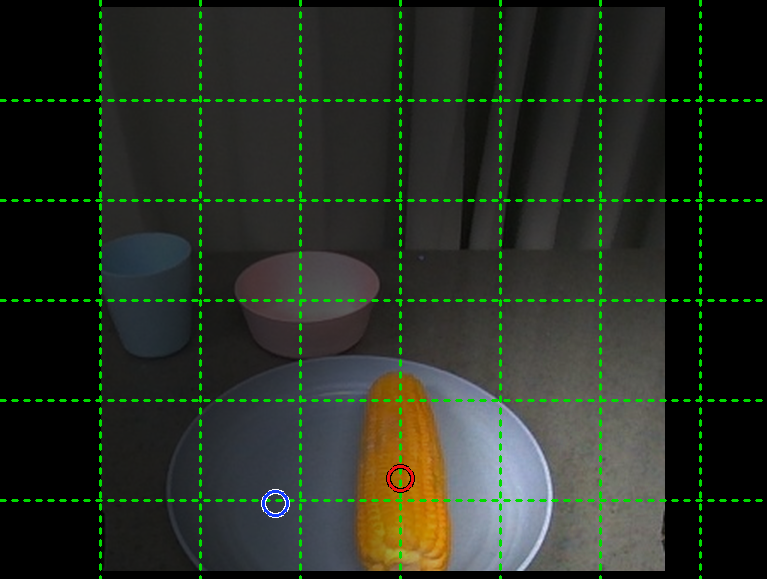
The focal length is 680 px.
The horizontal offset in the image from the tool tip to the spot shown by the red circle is 3.2 centimetres to the right.
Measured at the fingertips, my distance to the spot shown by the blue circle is 31.5 centimetres.
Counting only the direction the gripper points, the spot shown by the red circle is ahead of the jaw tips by 20.6 centimetres.
